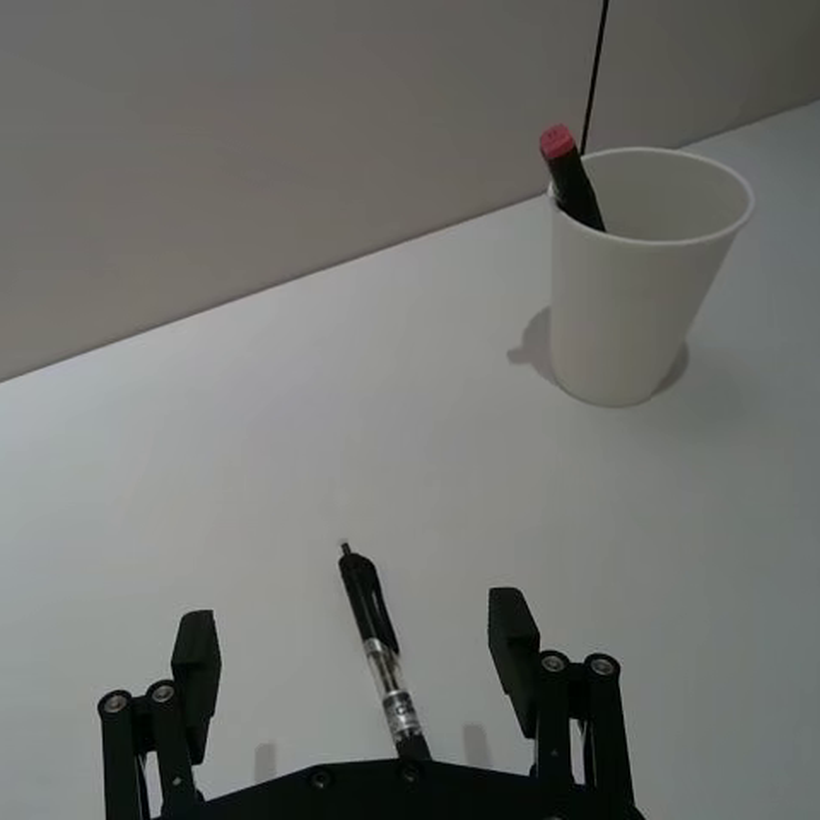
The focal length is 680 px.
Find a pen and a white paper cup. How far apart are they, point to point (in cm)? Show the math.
Pen: pixel (359, 571), depth ≈ 29.7 cm
White paper cup: pixel (632, 282), depth ≈ 29.4 cm
Difference across the image ≈ 17.5 cm
Depth difference = 29.7 - 29.4 = 0.3 cm
Total distance = √(difference across the image² + depth difference²) = √(17.5² + 0.3²) = 17.5 cm
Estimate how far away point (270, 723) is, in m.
0.273
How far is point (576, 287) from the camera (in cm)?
31.6
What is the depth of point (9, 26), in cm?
31.7
